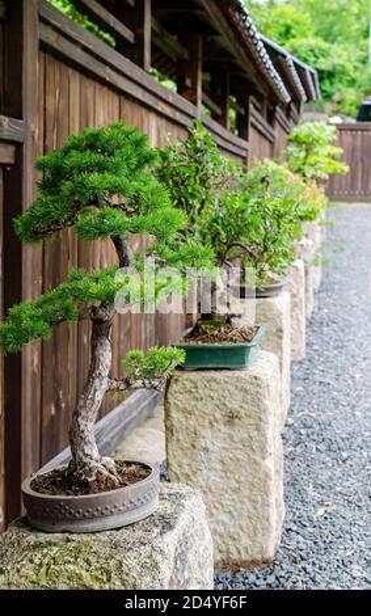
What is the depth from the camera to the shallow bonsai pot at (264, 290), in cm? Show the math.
Opposite edges: (239, 294), (283, 287)
Actual size across the line of sight ≈ 30.0 cm
Size in the image = √((283 - 239)² + (294 - 287)²) = 45 px
Focal length ≈ 820 px
Depth = focal length · actual size / size in the image = 820 · 30.0 / 45 = 546.7 cm
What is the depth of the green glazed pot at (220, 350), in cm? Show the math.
Opposite edges: (175, 346), (265, 328)
Actual size across the line of sight ≈ 37.1 cm
Size in the image = √((265 - 175)² + (346 - 328)²) = 92 px
Depth = focal length · actual size / size in the image = 820 · 37.1 / 92 = 330.7 cm
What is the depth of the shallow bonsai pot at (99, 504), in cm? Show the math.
Opposite edges: (23, 504), (158, 493)
Actual size across the line of sight ≈ 34.1 cm
Size in the image = √((158 - 23)² + (504 - 493)²) = 135 px
Depth = focal length · actual size / size in the image = 820 · 34.1 / 135 = 207.1 cm
